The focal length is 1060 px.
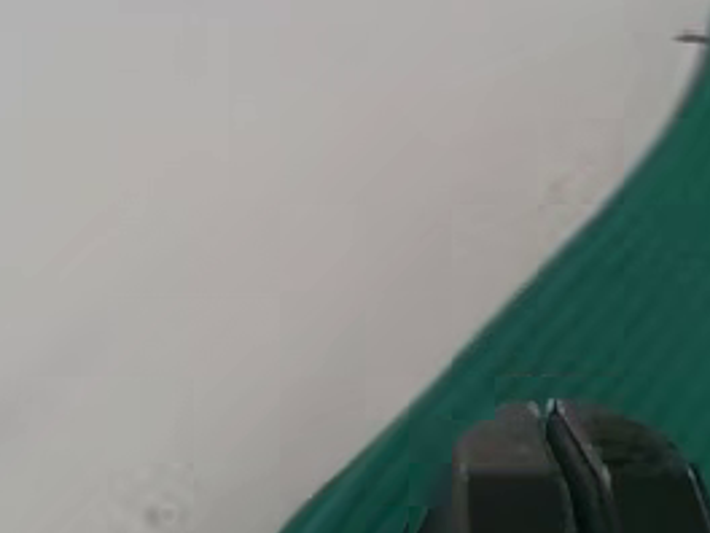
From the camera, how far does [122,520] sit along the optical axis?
114mm

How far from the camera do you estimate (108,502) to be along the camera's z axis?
4.54 inches

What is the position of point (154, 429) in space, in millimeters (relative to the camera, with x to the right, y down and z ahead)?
(-22, 18, 121)

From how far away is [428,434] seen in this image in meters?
0.11

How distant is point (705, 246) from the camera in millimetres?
131

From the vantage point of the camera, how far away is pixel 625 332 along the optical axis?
4.77 inches

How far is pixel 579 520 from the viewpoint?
7.0cm

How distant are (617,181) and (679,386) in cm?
4.1

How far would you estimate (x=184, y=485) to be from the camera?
11.6 centimetres

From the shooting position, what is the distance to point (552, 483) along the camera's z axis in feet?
0.24

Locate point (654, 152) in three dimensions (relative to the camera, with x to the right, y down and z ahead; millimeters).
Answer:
(42, -16, 147)

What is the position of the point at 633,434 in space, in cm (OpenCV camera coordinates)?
(2.1, 1.3, 7.7)

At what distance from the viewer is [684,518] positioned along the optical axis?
0.222 feet
